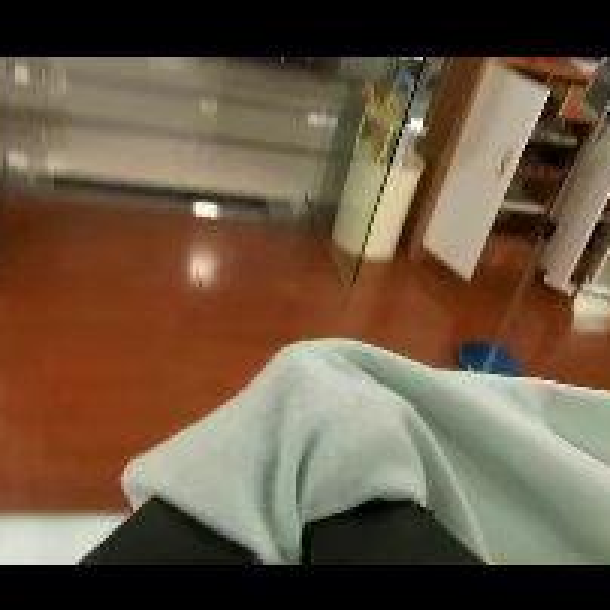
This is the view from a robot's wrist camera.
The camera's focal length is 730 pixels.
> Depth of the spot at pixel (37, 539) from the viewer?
Approximately 76 cm.
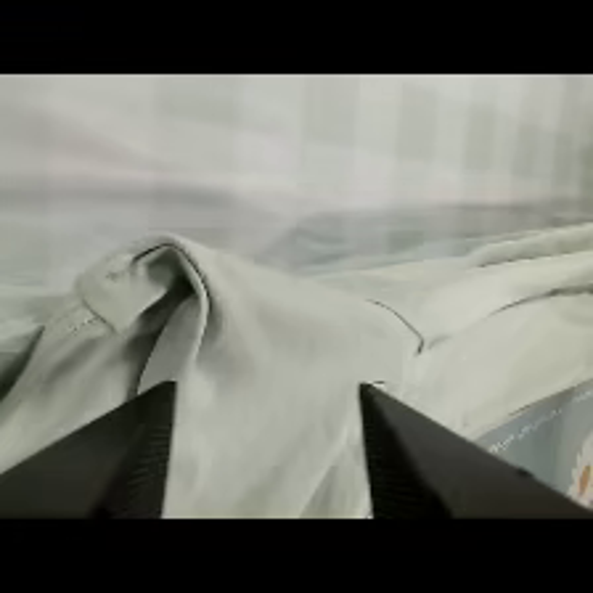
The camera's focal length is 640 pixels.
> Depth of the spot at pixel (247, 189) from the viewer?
Approximately 26 cm.
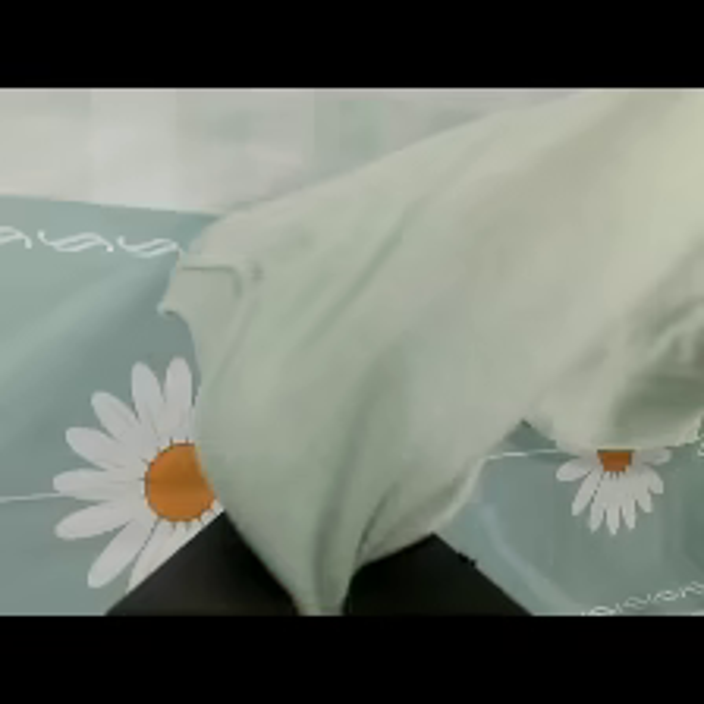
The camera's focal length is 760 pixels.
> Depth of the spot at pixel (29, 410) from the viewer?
Approximately 32 cm.
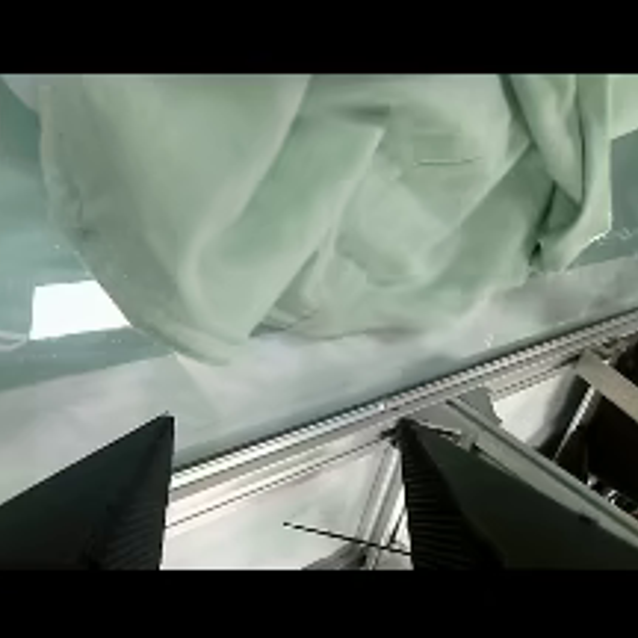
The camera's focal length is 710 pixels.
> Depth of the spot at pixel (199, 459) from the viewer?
Approximately 29 cm.
